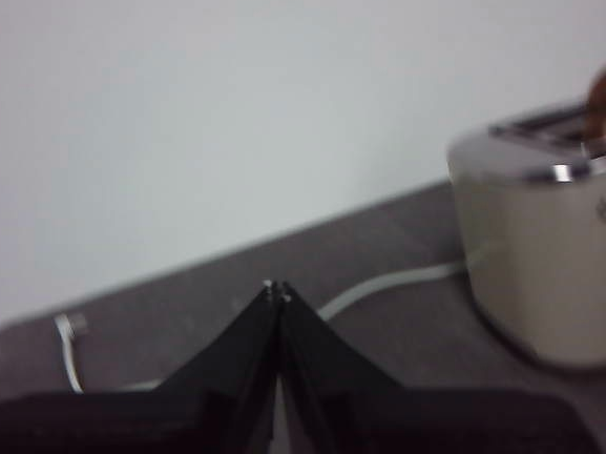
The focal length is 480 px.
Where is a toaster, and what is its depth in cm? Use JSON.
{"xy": [527, 178], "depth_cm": 31.7}
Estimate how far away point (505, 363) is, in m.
0.407
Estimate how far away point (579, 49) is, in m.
0.824
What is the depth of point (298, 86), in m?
0.760
